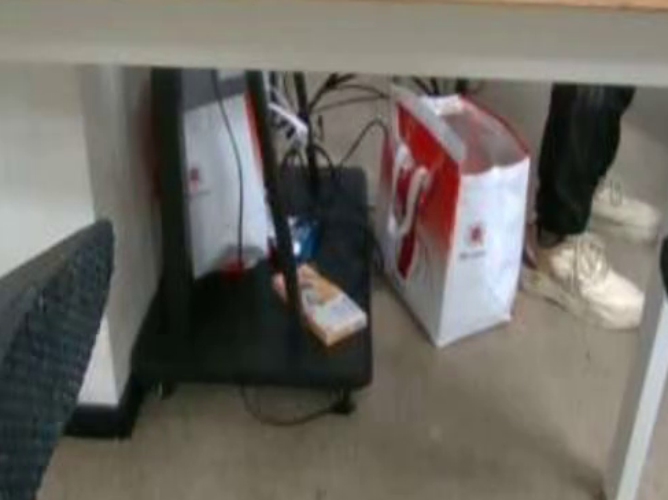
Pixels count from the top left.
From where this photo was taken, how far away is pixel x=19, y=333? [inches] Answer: 3.3 inches
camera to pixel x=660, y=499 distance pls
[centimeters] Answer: 111.3 centimeters
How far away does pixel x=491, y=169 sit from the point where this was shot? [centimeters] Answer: 126.1 centimeters
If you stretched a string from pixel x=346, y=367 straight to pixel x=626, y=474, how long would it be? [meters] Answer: 0.469 meters
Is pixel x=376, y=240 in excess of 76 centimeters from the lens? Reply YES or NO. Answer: YES
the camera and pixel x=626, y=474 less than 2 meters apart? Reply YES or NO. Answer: YES
